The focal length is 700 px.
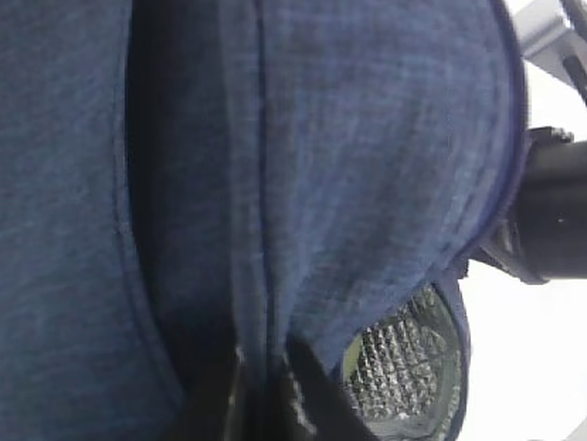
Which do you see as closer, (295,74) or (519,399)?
(295,74)

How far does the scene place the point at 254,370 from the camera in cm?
10.0

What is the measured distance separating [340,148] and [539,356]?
17.37 inches

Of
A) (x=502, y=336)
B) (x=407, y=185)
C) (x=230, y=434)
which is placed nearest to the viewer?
(x=230, y=434)

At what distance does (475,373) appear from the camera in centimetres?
44.9

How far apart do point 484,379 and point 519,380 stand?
0.043 meters

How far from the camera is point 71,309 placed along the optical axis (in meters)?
0.118

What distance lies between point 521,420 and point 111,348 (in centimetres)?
42.3

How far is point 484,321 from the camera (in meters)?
0.457

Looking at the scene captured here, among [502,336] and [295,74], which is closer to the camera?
[295,74]

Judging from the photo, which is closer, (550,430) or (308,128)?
(308,128)

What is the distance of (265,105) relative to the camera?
0.098 meters

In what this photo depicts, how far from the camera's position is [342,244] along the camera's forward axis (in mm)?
112

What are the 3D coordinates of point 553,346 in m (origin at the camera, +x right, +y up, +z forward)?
(0.185, -0.090, 0.516)

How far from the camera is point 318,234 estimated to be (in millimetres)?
107

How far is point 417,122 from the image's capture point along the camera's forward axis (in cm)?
11.3

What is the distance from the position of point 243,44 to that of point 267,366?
46 mm

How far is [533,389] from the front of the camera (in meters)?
0.494

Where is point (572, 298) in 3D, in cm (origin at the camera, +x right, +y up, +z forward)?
(20.6, -5.8, 53.7)

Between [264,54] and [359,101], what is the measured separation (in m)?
0.017

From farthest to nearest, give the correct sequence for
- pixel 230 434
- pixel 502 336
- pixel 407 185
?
pixel 502 336 > pixel 407 185 > pixel 230 434

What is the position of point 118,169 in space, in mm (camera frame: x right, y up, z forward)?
(-29, 8, 113)
